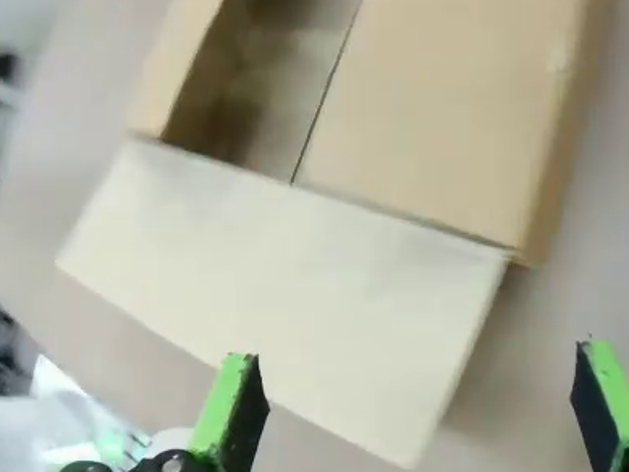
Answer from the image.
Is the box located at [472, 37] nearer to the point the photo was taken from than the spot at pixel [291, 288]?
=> Yes.
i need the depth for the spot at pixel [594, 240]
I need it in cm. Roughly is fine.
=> 37 centimeters.
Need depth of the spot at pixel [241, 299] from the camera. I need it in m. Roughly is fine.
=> 0.40 meters.
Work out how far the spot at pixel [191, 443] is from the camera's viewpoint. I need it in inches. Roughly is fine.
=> 4 inches, roughly.
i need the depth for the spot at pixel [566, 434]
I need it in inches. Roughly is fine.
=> It's about 14 inches away.
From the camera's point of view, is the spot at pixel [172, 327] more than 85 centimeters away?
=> No.
